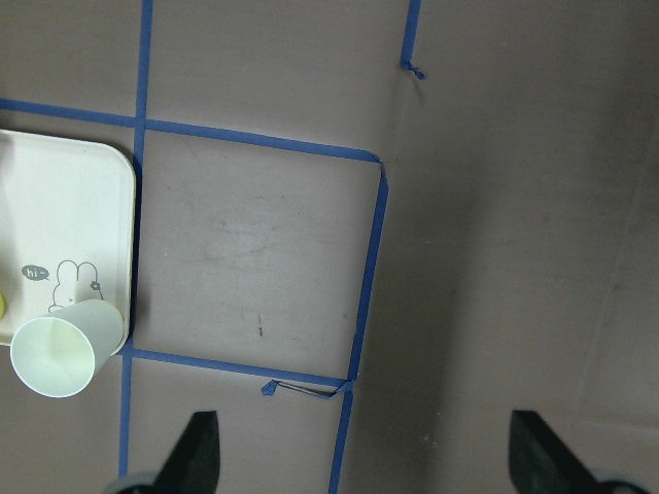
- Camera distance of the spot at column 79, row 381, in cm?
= 44.5
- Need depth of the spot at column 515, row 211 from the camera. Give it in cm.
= 46.2
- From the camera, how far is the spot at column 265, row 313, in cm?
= 49.4
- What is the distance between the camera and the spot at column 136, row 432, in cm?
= 53.1
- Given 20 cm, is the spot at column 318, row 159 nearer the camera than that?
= no
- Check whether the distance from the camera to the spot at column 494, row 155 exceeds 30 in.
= no
